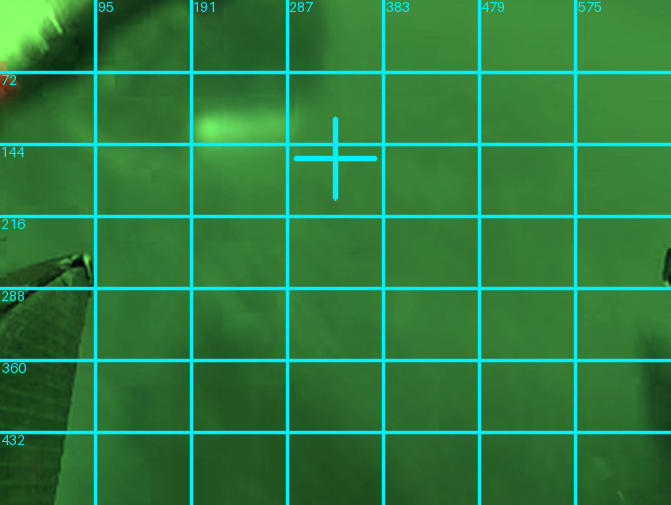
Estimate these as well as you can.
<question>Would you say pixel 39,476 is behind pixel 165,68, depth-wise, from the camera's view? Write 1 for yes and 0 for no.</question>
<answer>0</answer>
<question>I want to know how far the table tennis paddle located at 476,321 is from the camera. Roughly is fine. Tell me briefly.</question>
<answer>Roughly 0.14 metres from the viewpoint.</answer>
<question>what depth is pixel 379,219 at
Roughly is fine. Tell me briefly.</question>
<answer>Roughly 0.15 metres.</answer>
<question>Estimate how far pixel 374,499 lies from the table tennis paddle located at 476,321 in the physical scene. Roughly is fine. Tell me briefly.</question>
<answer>Straight line: 0.03 metres.</answer>
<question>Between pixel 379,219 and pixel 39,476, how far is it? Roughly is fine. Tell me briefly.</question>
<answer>About 0.08 metres apart.</answer>
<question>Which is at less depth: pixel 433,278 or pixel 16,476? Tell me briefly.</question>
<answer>Pixel 16,476 is nearer the lens.</answer>
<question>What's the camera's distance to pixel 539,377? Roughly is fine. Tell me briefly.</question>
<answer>0.14 metres, roughly.</answer>
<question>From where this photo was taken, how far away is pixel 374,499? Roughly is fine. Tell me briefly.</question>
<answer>It's about 0.13 metres away.</answer>
